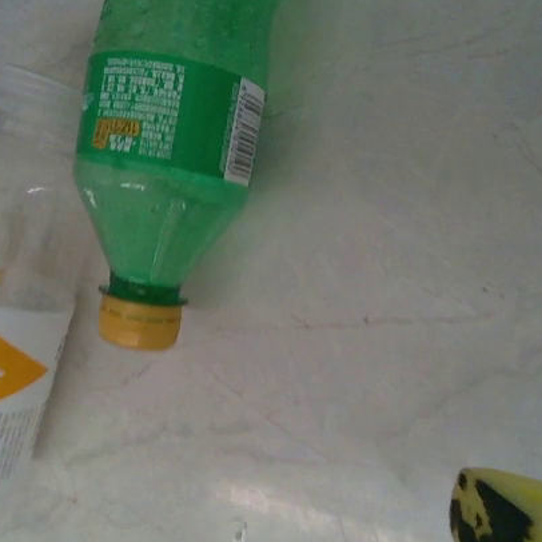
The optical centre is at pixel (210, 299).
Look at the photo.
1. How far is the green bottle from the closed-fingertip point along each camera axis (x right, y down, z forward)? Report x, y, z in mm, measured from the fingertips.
(-11, -98, 58)
